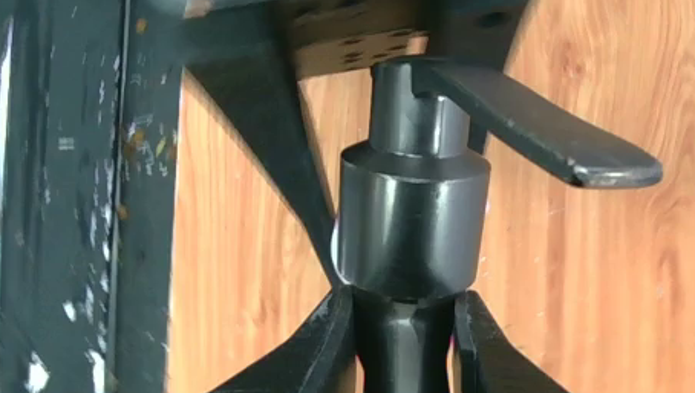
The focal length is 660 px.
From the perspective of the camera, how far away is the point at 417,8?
0.171 metres

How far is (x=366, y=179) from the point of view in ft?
0.402

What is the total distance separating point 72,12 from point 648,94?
1.328 feet

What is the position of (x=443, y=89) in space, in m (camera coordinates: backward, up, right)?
(-0.117, 0.019, 0.017)

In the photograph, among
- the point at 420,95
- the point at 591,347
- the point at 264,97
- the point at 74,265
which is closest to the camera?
the point at 420,95

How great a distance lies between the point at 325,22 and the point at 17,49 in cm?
33.6

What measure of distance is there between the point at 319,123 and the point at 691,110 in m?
0.288

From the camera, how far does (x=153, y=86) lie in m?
0.455

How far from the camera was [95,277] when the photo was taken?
439 mm

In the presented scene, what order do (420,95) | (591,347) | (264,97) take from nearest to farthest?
1. (420,95)
2. (264,97)
3. (591,347)

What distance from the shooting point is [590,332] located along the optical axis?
18.41 inches

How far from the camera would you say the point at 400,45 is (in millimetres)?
211

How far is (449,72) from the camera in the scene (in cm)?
11.8

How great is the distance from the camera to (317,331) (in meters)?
0.114

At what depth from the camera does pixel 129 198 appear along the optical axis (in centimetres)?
44.6

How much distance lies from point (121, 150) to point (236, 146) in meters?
0.072

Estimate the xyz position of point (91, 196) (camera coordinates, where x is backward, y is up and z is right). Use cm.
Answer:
(-44.1, 0.0, -16.0)

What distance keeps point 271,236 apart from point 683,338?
319mm

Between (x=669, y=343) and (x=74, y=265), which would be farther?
(x=669, y=343)

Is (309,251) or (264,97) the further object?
(309,251)

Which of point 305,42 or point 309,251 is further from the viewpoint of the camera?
point 309,251

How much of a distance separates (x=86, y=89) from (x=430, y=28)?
332 millimetres

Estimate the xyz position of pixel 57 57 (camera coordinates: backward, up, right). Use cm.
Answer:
(-44.2, 8.7, -17.9)
